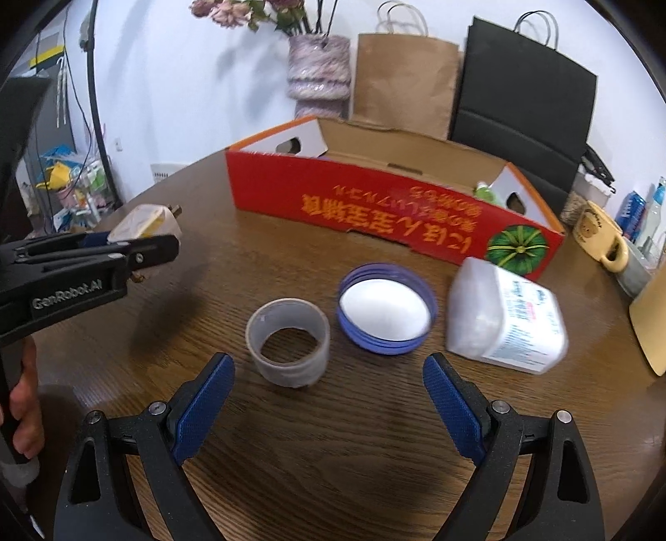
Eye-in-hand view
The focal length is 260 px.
From where the picture was taken, the translucent white container at (x=504, y=316) is about 11.8 centimetres away.
From where the picture was taken, the blue-rimmed lid at (x=387, y=308) is about 17.1 centimetres away.
From where the picture was taken, the long red cardboard box at (x=375, y=212) is about 20.7 centimetres away.
From where the picture was taken, the spot at pixel (x=182, y=308) is about 16.6 centimetres away.
From where the picture was taken, the spot at pixel (x=189, y=432) is about 6.2 centimetres away.
From where the picture was taken, the spot at pixel (x=431, y=389) is about 9.9 centimetres away.
